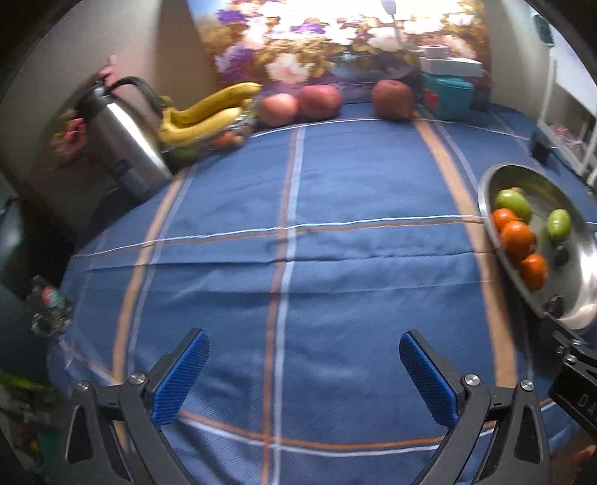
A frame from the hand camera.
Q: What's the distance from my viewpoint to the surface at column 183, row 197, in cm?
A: about 33.2 cm
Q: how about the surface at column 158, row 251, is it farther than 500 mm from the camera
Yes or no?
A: no
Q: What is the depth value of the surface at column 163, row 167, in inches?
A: about 14.3 in
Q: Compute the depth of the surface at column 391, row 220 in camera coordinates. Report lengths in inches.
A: about 8.8 in
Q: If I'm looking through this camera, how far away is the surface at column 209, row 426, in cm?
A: about 15.9 cm
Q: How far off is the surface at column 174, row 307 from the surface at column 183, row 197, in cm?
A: about 19.4 cm
